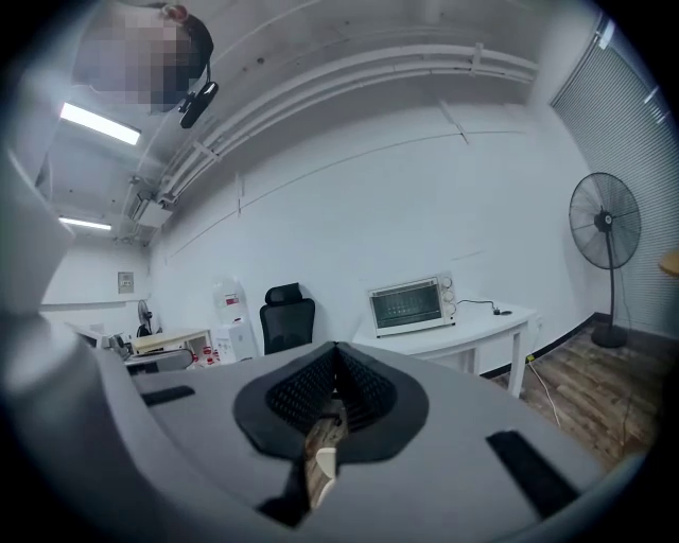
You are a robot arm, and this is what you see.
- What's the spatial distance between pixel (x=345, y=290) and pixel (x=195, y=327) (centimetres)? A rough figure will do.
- 246 centimetres
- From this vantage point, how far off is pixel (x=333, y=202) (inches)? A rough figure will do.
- 52 inches
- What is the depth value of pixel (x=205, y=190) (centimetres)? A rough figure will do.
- 202 centimetres
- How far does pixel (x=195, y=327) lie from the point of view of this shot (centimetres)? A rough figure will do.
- 188 centimetres
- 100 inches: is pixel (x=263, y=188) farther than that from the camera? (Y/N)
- N
